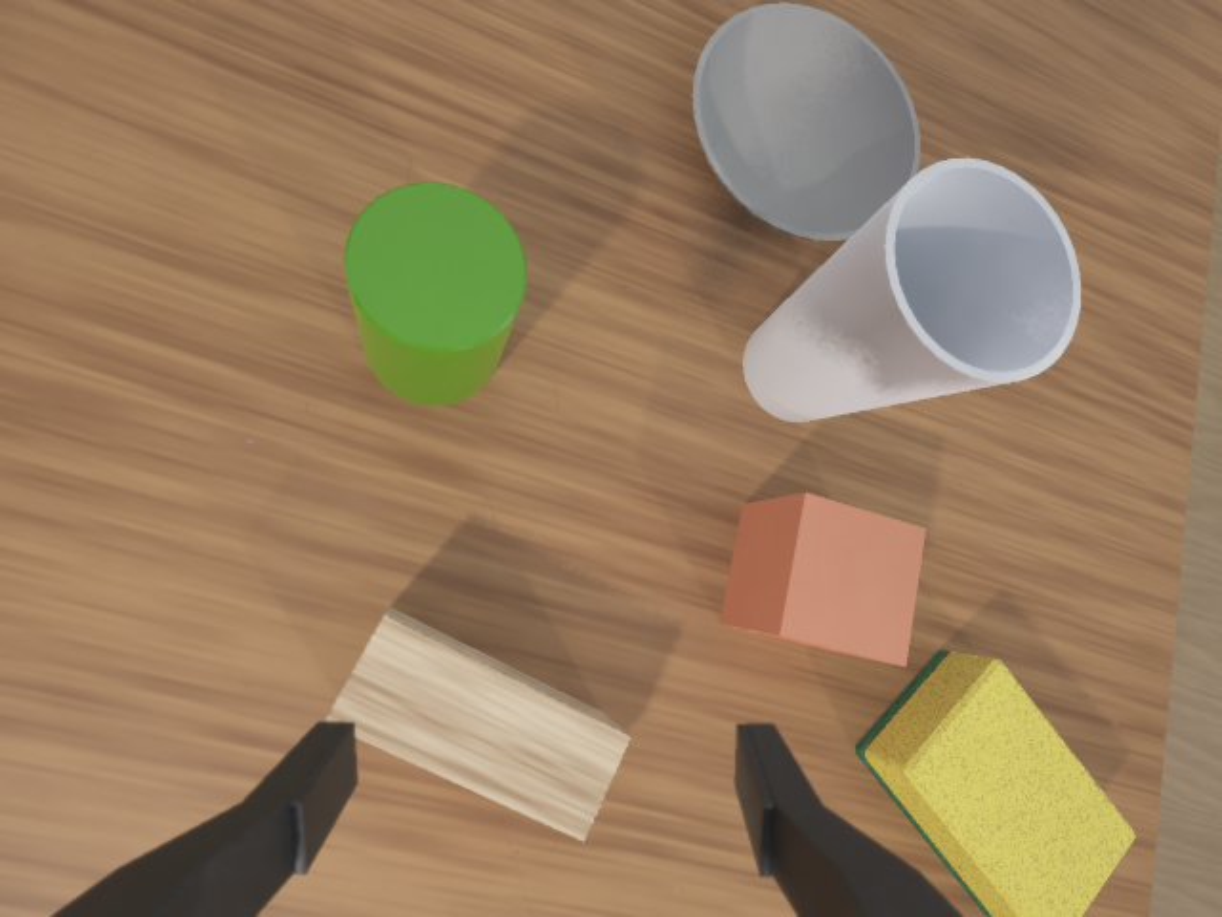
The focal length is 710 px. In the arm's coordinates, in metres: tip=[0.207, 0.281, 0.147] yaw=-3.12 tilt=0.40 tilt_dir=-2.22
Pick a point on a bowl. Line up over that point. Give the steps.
Bowl: at (804, 121)
Where the gripper would land: (473, 646)
Gap right in the image: about 0.145 m
Gap up in the image: about 0.238 m
Image right, in the arm's axes = (cos(yaw), sin(yaw)) = (cos(-3.12), sin(-3.12)) = (-1.000, -0.022)
Image up, in the arm's axes = (-sin(yaw), cos(yaw)) = (0.022, -1.000)
Move = gap right * image right + gap up * image up = 0.145 * (-1.000, -0.022) + 0.238 * (0.022, -1.000) = (-0.140, -0.241) m
New position = tip + move = (0.207, 0.281) + (-0.140, -0.241) = (0.067, 0.040) m
Length of the move = sqrt((-0.140)^2 + (-0.241)^2) = 0.279 m
Lined up before the move (within 0.02 m)? 0.279 >= 0.02, so no
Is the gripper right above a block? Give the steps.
Block: at (482, 725)
Where the gripper would land: (473, 646)
Gap right in the image: about 0.001 m
Gap up in the image: about -0.019 m
Image right, in the arm's axes = (cos(yaw), sin(yaw)) = (cos(-3.12), sin(-3.12)) = (-1.000, -0.022)
Image up, in the arm's axes = (-sin(yaw), cos(yaw)) = (0.022, -1.000)
Move = gap right * image right + gap up * image up = 0.001 * (-1.000, -0.022) + (-0.019) * (0.022, -1.000) = (-0.001, 0.019) m
New position = tip + move = (0.207, 0.281) + (-0.001, 0.019) = (0.206, 0.300) m
Length of the move = sqrt((-0.001)^2 + 0.019^2) = 0.019 m
Lined up (within 0.02 m)? 0.019 < 0.02, so yes
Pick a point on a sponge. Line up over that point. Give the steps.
Sponge: at (995, 789)
Where the gripper would land: (473, 646)
Gap right in the image: about 0.199 m
Gap up in the image: about -0.054 m
Image right, in the arm's axes = (cos(yaw), sin(yaw)) = (cos(-3.12), sin(-3.12)) = (-1.000, -0.022)
Image up, in the arm's axes = (-sin(yaw), cos(yaw)) = (0.022, -1.000)
Move = gap right * image right + gap up * image up = 0.199 * (-1.000, -0.022) + (-0.054) * (0.022, -1.000) = (-0.200, 0.050) m
New position = tip + move = (0.207, 0.281) + (-0.200, 0.050) = (0.007, 0.331) m
Length of the move = sqrt((-0.200)^2 + 0.050^2) = 0.206 m
Lined up before the move (within 0.02 m)? 0.206 >= 0.02, so no
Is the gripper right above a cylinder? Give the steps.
Cylinder: at (434, 289)
Where the gripper would land: (473, 646)
Gap right in the image: about -0.021 m
Gap up in the image: about 0.109 m
Image right, in the arm's axes = (cos(yaw), sin(yaw)) = (cos(-3.12), sin(-3.12)) = (-1.000, -0.022)
Image up, in the arm's axes = (-sin(yaw), cos(yaw)) = (0.022, -1.000)
Move = gap right * image right + gap up * image up = -0.021 * (-1.000, -0.022) + 0.109 * (0.022, -1.000) = (0.023, -0.109) m
New position = tip + move = (0.207, 0.281) + (0.023, -0.109) = (0.230, 0.172) m
Length of the move = sqrt(0.023^2 + (-0.109)^2) = 0.111 m
Lined up (within 0.02 m)? 0.111 >= 0.02, so no
